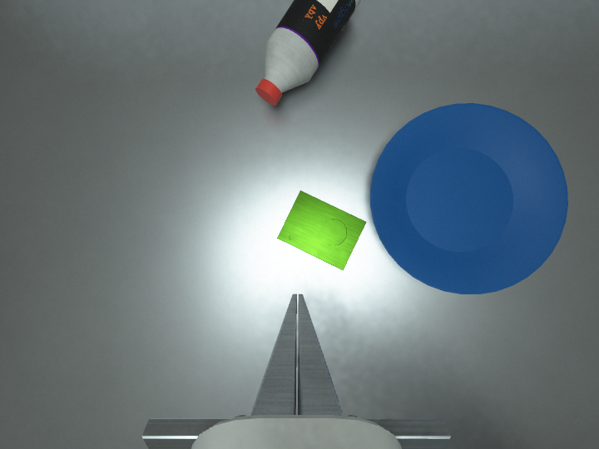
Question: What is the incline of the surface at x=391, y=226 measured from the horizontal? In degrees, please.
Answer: About 24 degrees.

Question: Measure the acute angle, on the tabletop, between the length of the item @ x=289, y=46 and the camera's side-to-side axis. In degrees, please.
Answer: About 57 degrees.

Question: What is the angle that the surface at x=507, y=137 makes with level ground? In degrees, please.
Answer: About 24 degrees.

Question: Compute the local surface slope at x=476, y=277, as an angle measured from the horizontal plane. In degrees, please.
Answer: About 24 degrees.

